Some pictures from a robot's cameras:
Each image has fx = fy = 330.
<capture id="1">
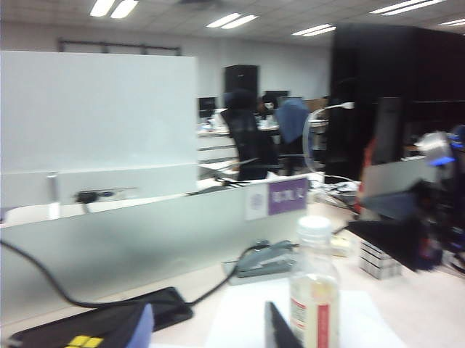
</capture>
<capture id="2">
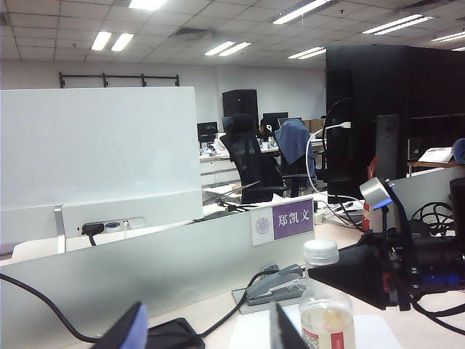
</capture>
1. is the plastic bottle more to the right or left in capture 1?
Right
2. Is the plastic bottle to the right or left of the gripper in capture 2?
Right
